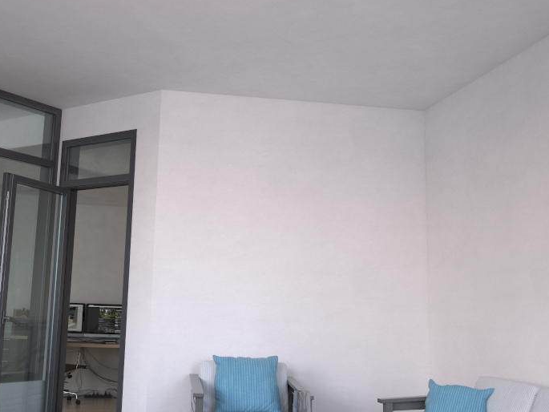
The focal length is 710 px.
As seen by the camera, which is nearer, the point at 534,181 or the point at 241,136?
the point at 534,181

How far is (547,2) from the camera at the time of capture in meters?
4.10

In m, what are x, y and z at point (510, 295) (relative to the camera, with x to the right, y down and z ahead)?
(1.56, 0.59, 4.88)

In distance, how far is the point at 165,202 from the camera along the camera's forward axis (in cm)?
563

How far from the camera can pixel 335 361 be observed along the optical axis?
578 cm

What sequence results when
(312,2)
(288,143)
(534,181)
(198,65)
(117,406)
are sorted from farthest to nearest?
(288,143) → (117,406) → (198,65) → (534,181) → (312,2)

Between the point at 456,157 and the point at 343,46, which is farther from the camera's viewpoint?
the point at 456,157

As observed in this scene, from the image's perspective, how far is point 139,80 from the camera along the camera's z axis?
5.52m

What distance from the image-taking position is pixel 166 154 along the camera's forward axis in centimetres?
569

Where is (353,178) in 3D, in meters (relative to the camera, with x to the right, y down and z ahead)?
(0.66, -0.23, 6.04)

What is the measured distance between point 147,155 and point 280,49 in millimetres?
1540

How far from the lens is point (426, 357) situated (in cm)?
597

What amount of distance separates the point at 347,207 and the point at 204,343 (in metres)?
1.62

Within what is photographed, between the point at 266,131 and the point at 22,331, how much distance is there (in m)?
2.56

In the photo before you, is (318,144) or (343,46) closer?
(343,46)

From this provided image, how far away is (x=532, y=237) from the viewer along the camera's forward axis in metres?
4.67

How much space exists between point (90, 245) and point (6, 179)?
187 inches

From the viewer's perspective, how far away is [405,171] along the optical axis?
6.16 metres

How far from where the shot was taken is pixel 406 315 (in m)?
5.98

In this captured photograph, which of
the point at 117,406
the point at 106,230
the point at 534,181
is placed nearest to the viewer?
the point at 534,181

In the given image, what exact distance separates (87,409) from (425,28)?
633cm

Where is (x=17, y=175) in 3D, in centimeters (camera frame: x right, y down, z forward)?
(-204, -24, 551)

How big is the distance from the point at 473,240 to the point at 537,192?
2.74ft
